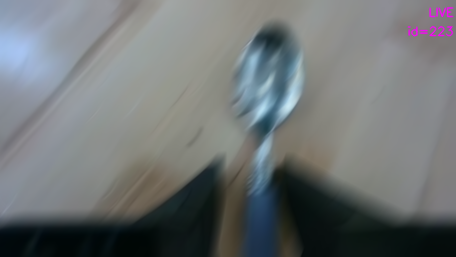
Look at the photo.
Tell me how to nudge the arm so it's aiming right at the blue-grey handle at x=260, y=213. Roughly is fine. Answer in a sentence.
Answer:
Slide 0 cm right and 1 cm down.
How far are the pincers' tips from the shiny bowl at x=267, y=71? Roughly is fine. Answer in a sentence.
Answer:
That's about 5 cm.
